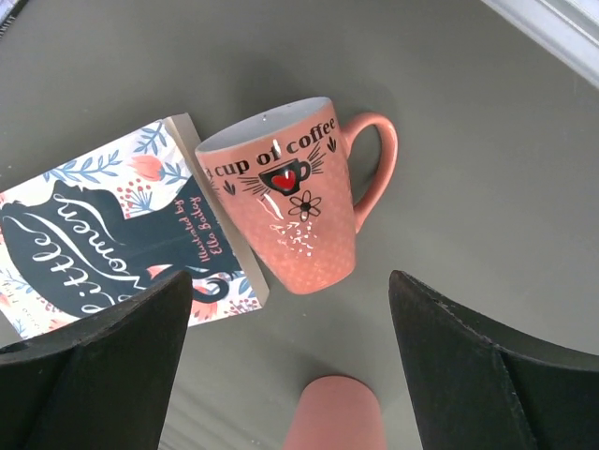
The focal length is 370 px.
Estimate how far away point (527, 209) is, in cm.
20.6
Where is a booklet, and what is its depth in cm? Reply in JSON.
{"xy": [103, 234], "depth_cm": 23.0}
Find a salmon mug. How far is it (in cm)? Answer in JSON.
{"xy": [281, 197], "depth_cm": 16.0}
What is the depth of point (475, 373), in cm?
7.8
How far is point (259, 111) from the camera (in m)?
0.212
